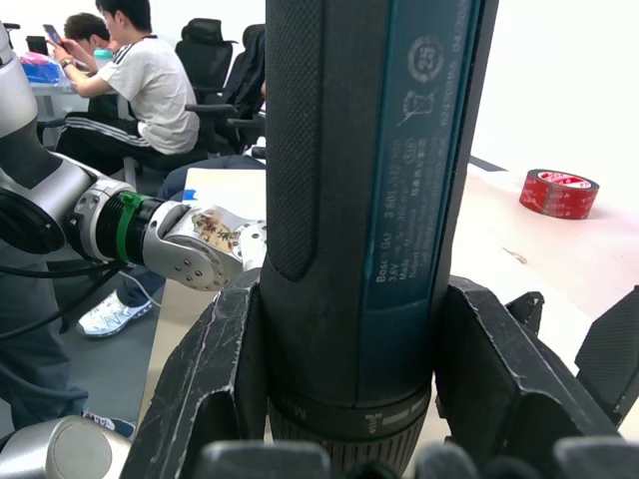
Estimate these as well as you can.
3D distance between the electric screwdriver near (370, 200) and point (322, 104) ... 15mm
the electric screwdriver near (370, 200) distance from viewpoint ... 58mm
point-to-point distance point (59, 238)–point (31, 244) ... 22mm
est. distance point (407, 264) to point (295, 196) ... 21mm
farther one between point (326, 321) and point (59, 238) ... point (59, 238)
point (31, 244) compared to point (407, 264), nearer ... point (407, 264)
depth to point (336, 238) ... 61mm
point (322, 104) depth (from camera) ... 57mm
